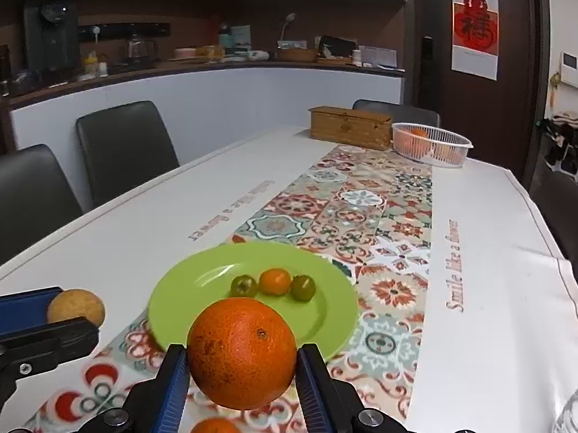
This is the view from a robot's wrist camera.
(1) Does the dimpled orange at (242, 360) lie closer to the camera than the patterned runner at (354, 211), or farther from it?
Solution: Closer
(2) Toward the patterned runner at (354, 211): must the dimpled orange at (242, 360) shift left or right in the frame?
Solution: Right
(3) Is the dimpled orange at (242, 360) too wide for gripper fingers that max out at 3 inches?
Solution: Nope
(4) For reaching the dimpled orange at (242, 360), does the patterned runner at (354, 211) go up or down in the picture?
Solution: Down
